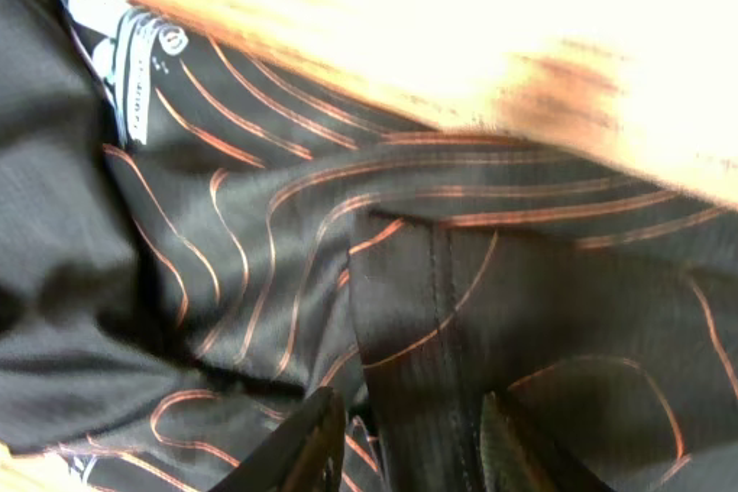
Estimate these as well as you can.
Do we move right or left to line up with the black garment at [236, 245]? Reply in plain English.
Horizontally, the black garment at [236, 245] is offset from the gripper to the left.
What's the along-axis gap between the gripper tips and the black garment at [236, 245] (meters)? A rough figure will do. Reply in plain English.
Depth-wise, along the approach, the black garment at [236, 245] lies in front of the fingers by 0.05 meters.
